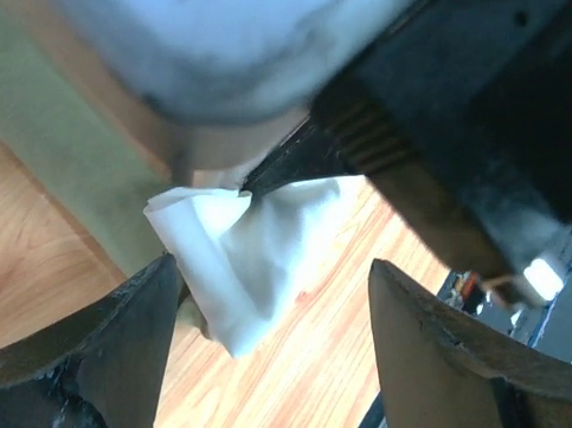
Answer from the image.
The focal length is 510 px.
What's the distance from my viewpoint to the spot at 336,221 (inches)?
about 7.9 in

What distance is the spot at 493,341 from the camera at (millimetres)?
about 87 mm

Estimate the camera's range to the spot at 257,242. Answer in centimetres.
about 17.9 cm

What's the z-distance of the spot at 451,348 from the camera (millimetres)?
about 82 mm

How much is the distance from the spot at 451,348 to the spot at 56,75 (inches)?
about 5.6 in

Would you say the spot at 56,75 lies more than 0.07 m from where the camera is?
yes

